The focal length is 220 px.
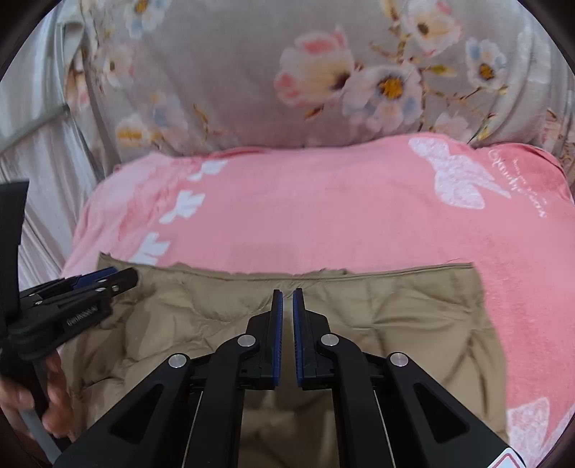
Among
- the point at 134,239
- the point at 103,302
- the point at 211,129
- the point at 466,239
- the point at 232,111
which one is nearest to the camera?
the point at 103,302

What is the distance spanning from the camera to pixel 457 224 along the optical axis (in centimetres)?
26.8

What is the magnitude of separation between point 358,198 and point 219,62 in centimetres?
42.1

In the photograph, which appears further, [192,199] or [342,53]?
[192,199]

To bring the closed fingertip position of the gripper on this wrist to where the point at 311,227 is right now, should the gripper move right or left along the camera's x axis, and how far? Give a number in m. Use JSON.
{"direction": "right", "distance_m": 0.032}

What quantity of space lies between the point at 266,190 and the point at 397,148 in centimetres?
32.9

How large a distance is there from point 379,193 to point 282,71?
12.66 inches

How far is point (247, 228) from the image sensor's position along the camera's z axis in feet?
1.20

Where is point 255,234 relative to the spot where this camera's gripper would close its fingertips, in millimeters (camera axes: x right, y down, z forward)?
(-54, -49, 223)

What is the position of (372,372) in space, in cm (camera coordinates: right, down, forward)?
(2.8, 4.4, 6.3)

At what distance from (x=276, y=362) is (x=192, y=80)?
58.5 centimetres

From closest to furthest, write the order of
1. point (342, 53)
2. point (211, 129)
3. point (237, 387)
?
point (237, 387) < point (342, 53) < point (211, 129)

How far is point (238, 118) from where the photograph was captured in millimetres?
489

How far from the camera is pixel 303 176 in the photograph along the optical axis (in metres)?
0.43

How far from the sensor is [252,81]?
393 millimetres

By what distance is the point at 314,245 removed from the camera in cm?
30.7

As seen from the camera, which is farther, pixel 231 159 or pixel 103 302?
pixel 231 159

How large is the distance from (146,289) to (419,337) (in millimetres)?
263

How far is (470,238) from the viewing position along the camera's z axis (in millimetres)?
244

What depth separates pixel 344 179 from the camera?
390 millimetres

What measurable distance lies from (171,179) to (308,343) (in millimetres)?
586

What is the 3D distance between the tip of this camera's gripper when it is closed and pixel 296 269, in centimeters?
15.7

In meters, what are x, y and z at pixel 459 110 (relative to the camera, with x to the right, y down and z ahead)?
(0.445, -0.343, 0.376)

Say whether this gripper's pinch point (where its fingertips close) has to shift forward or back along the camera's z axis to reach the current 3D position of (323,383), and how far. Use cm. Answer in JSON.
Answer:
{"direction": "back", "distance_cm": 6.7}

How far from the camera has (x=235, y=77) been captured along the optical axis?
387mm

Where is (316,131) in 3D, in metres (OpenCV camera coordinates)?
(0.068, -0.273, 0.504)
